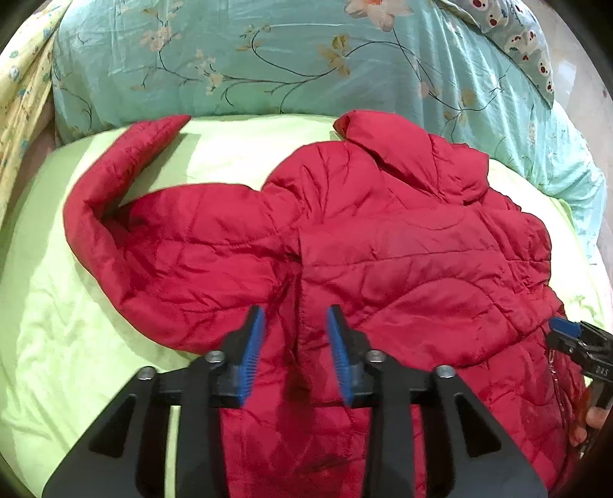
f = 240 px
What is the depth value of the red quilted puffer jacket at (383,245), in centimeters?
16.2

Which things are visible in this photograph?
The view contains a red quilted jacket, a pale green sheet, a teal floral fabric, a yellow patterned cloth, black gripper parts with blue tips, and part of a person's hand.

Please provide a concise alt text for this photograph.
A red quilted jacket lies spread out on a pale green surface in front of a gripper with blue-tipped fingers.

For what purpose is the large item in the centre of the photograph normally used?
Keeping the wearer warm

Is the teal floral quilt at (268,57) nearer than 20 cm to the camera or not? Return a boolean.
False

